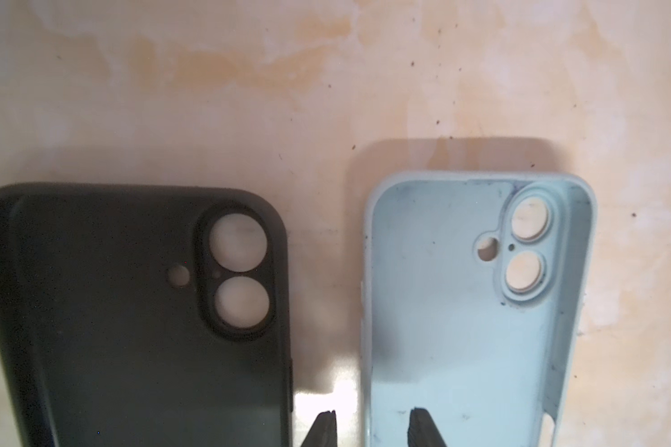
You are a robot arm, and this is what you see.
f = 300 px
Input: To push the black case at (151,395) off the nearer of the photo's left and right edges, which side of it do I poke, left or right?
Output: right
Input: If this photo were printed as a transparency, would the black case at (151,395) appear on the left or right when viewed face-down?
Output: right
